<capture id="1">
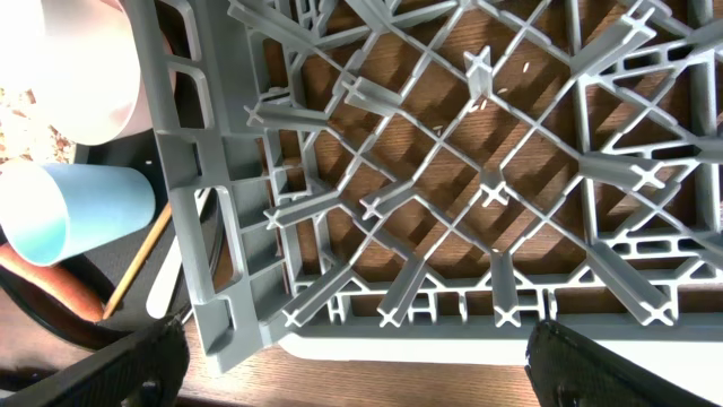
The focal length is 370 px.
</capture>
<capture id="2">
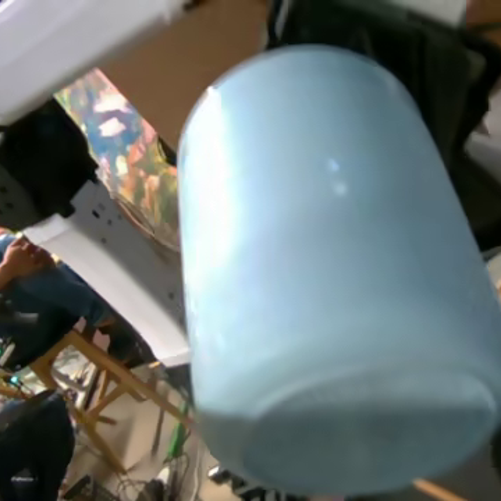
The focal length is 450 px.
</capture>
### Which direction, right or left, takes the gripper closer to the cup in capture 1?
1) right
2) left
2

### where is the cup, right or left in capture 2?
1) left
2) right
2

